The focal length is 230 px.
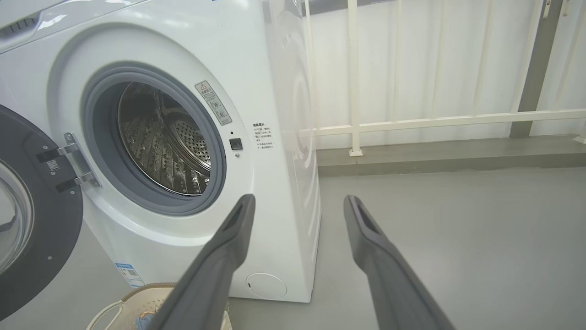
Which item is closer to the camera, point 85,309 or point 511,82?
point 85,309

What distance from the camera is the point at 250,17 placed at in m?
0.316

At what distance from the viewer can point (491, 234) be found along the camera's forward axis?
0.732 meters

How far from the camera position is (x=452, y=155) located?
3.743 feet

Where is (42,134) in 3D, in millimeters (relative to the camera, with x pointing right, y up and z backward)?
(-530, 99, -463)

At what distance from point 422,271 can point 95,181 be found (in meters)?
0.909

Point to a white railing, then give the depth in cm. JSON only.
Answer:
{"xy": [435, 121], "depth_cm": 118.2}

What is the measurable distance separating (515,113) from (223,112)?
1.425 metres

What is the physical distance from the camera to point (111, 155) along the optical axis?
545 mm

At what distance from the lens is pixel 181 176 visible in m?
0.823

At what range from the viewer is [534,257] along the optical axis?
62.1 cm

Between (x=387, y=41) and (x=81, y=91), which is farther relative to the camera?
(x=387, y=41)

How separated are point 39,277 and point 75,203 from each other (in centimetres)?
17.2

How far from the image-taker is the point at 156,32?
352mm

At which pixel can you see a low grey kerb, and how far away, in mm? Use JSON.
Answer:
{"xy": [448, 155], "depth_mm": 1147}

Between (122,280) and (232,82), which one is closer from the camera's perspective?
(232,82)

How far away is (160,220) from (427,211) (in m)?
0.931

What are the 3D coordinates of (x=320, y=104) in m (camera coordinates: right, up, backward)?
(0.172, 0.452, -1.331)

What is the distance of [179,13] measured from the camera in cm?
33.0
